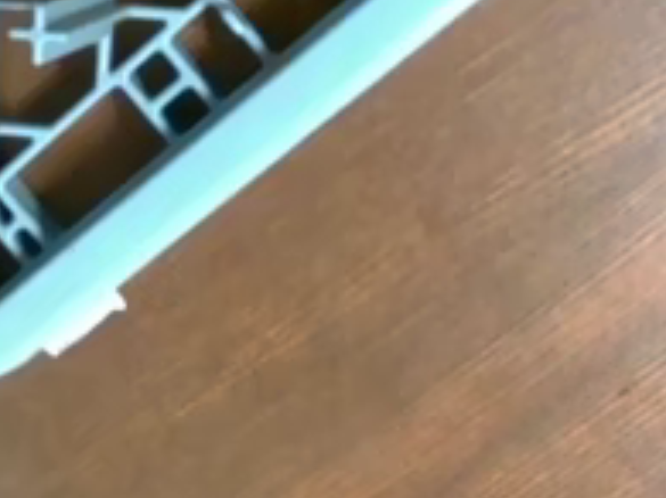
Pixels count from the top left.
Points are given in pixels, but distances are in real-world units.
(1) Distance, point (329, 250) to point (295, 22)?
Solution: 73 millimetres
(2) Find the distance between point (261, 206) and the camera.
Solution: 350 millimetres
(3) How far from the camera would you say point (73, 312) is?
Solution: 326 millimetres
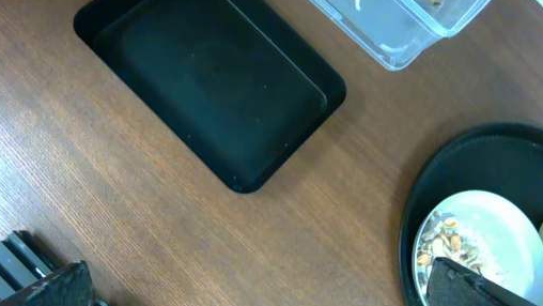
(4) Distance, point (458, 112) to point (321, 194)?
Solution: 232 millimetres
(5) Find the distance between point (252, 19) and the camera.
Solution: 440 millimetres
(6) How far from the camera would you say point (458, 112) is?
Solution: 481 millimetres
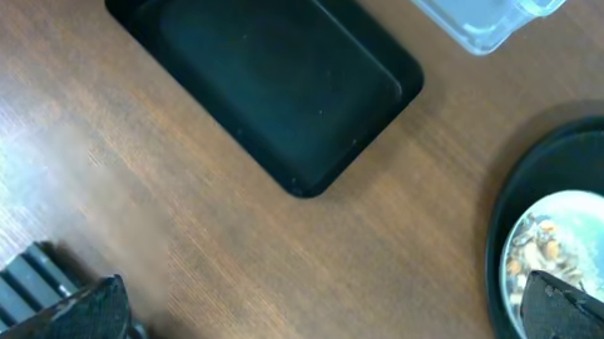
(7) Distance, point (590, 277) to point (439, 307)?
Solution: 175 millimetres
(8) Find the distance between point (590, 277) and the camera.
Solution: 420 millimetres
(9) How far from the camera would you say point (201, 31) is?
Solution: 419 millimetres
